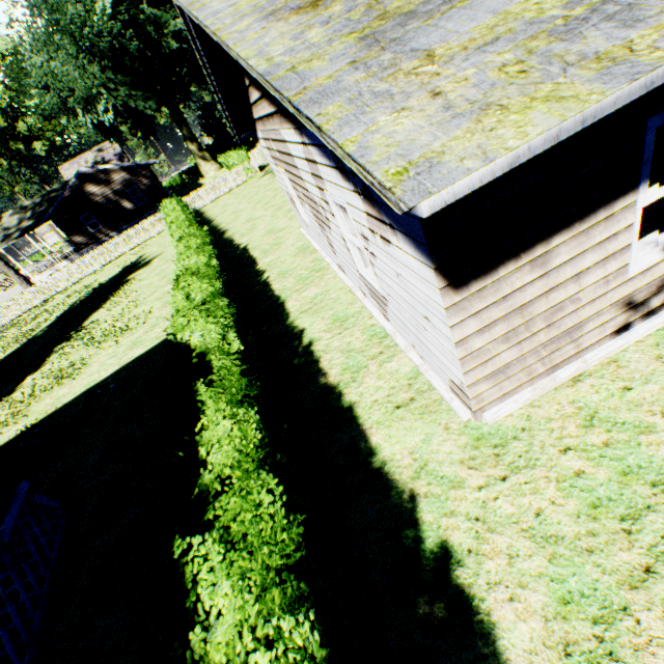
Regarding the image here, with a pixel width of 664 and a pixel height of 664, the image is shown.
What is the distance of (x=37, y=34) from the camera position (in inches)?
1164

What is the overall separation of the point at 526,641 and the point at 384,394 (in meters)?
3.05

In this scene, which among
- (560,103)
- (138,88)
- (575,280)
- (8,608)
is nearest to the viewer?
(560,103)

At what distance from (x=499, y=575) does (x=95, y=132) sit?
52.8 meters

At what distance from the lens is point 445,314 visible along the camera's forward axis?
3.17 meters

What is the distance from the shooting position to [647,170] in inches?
118

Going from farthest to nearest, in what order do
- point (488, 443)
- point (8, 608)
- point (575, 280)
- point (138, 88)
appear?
point (138, 88)
point (8, 608)
point (488, 443)
point (575, 280)

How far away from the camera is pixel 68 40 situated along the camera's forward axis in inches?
1016

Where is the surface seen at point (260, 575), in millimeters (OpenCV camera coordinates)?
(-490, 1676, 2287)

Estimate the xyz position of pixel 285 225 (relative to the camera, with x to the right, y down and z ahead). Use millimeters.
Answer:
(-1982, -4564, 14250)

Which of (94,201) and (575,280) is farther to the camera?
(94,201)

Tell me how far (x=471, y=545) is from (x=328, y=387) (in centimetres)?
315

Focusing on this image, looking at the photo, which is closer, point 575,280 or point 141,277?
point 575,280

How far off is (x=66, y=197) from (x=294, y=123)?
120 ft

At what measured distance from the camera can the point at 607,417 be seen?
12.1 feet

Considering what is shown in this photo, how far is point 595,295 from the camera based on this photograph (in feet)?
11.9

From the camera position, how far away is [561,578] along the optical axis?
2.91 m

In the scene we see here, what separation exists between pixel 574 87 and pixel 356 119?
0.81 metres

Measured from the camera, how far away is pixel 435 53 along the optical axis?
1.60 m

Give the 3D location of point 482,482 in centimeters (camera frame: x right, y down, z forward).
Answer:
(170, 170, 373)

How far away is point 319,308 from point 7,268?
29.6 meters

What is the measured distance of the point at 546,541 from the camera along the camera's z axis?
3141 mm

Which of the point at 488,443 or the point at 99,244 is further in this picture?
the point at 99,244
